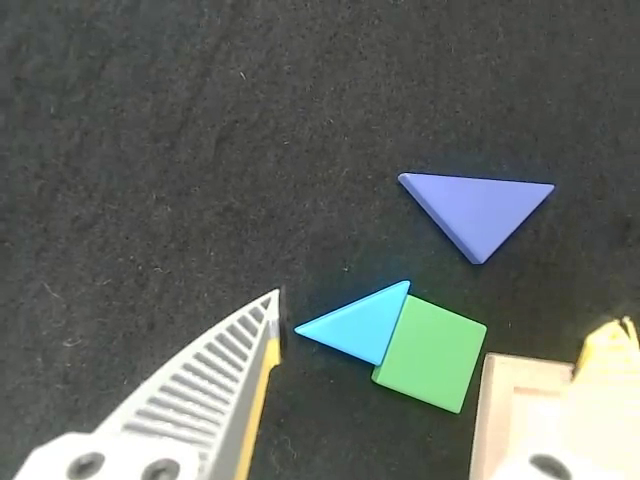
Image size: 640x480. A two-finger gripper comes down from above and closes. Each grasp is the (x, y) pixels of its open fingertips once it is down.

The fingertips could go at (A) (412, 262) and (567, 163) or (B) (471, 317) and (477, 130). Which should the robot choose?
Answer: A

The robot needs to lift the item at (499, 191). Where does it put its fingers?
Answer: [[470, 290], [474, 156]]

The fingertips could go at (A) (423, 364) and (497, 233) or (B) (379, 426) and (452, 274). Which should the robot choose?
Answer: B

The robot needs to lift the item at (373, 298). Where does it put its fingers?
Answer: [[356, 406], [427, 264]]

